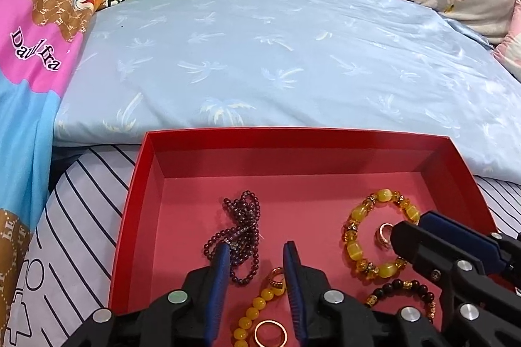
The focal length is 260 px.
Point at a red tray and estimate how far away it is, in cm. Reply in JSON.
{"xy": [307, 177], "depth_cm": 19.6}
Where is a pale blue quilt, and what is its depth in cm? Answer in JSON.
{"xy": [221, 48], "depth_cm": 26.0}
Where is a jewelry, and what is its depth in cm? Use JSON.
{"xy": [242, 237], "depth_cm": 16.3}
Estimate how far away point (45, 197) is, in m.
0.185
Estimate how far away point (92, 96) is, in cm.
20.1
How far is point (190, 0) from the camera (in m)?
0.410
